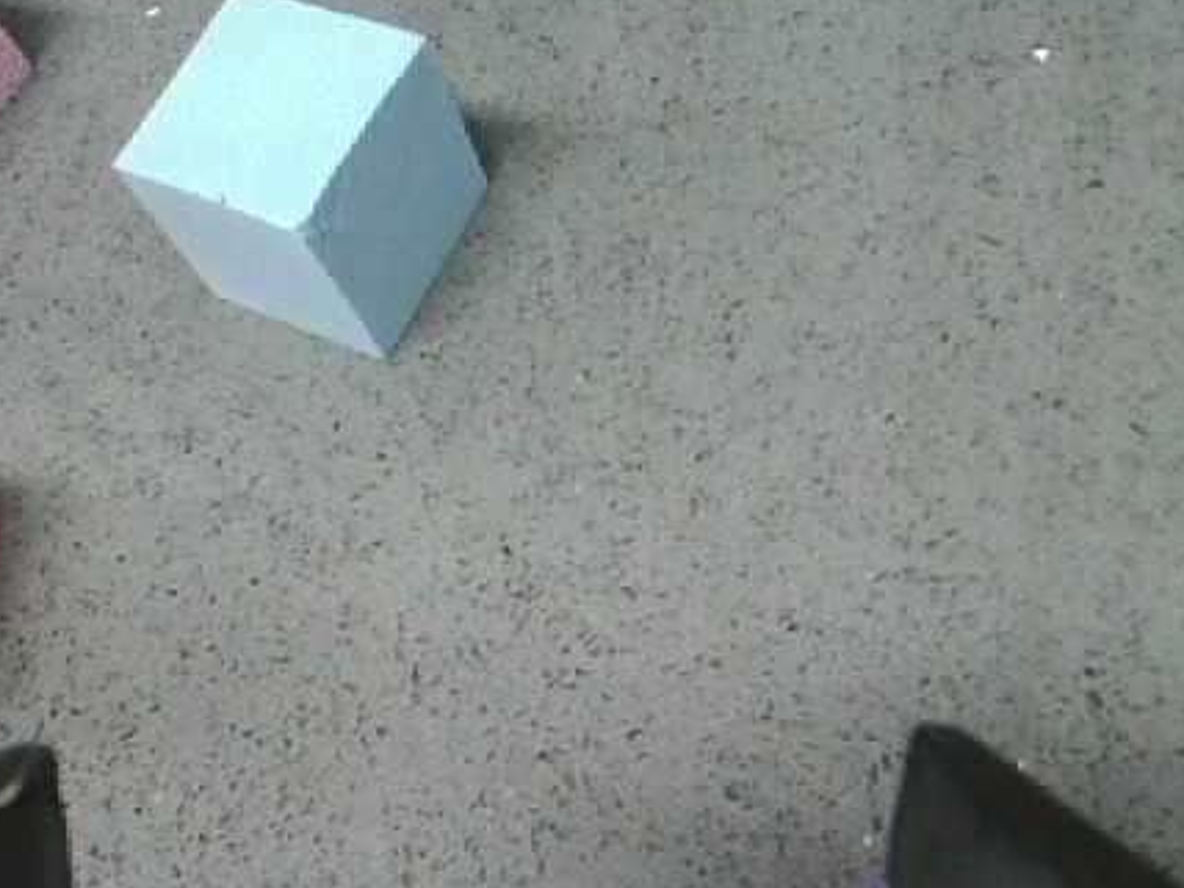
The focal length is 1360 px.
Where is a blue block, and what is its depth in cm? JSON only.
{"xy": [305, 164], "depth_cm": 31.6}
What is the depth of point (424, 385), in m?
0.357
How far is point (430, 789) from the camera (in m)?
0.311
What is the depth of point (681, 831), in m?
0.293
